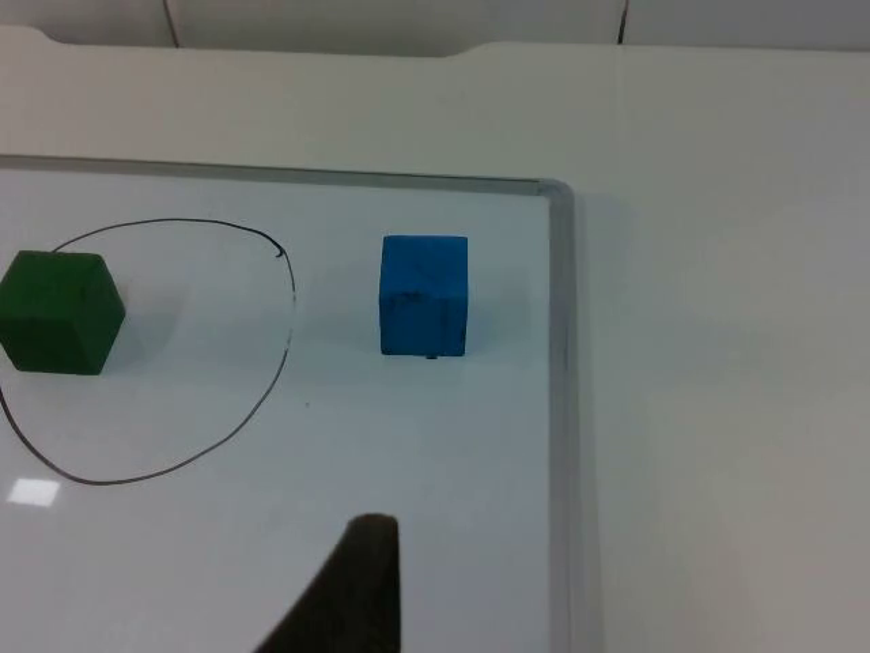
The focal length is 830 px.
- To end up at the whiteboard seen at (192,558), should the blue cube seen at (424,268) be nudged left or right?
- left
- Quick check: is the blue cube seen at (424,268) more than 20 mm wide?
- yes
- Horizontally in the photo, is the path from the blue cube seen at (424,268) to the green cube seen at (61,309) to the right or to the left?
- left
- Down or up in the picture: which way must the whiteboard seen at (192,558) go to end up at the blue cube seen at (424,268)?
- up
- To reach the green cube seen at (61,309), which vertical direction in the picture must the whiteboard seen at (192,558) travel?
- up
